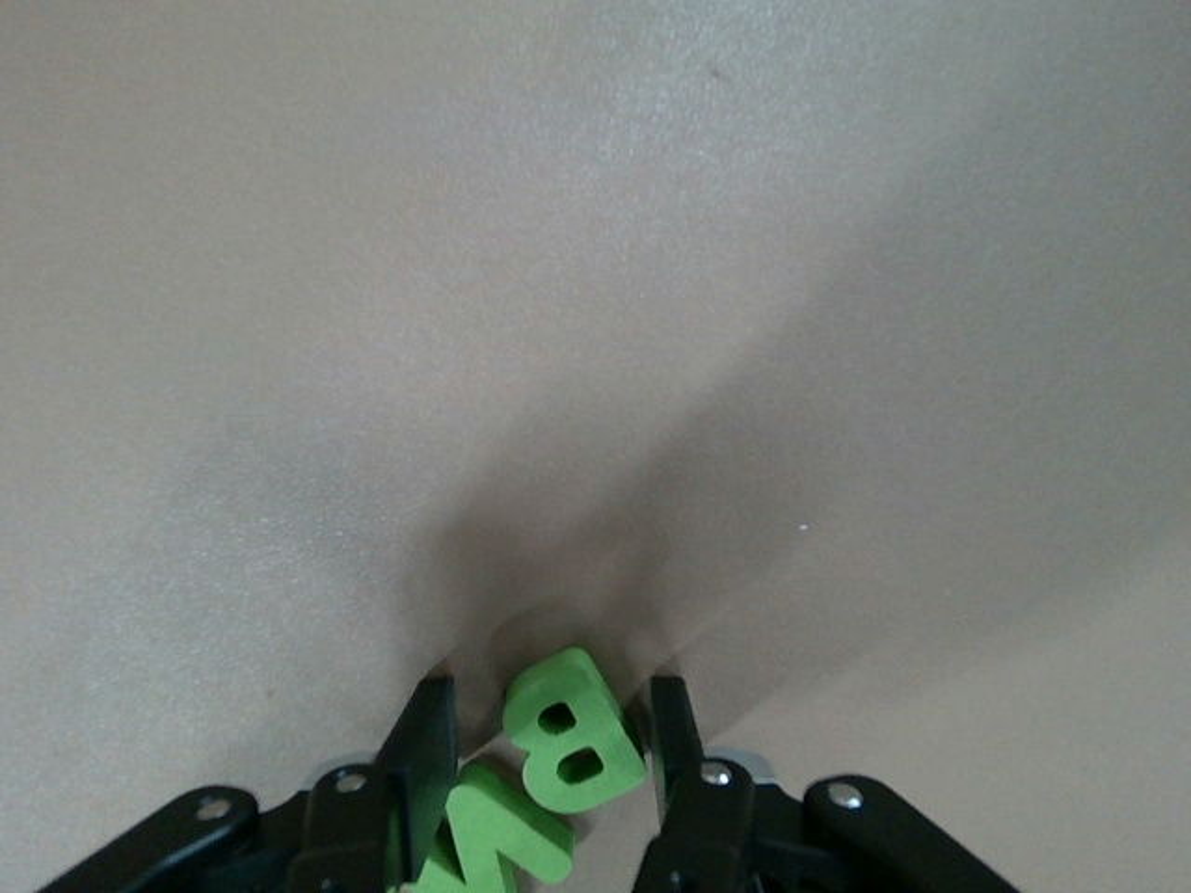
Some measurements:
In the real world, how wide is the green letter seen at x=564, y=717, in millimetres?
22 mm.

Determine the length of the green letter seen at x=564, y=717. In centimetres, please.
3.1 cm.

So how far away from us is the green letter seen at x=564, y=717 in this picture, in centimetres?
15.2 cm.

